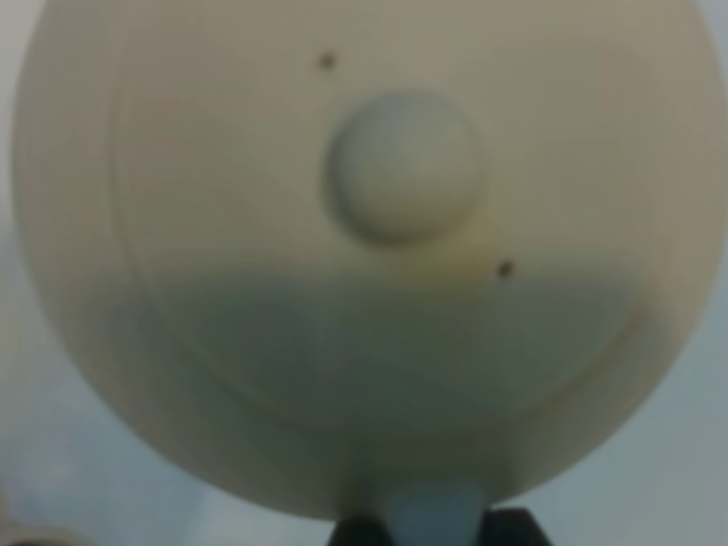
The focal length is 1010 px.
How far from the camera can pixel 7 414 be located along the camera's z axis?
0.996 feet

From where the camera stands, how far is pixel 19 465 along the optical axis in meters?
0.302

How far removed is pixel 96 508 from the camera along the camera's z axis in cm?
31.7

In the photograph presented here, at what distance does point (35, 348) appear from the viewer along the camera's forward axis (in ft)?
1.036

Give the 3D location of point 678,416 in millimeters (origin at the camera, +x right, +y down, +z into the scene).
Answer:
(118, 54, 379)

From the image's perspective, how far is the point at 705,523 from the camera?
0.375m

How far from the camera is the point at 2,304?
0.312m

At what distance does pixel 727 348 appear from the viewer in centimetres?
38.1

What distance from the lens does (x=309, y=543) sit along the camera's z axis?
37.9cm

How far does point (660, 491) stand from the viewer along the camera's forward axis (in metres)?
0.379

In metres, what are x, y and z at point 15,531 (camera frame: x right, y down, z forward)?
(-0.092, 0.069, 0.273)

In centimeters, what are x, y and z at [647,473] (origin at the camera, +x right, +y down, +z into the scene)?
(10.7, 7.6, 38.0)
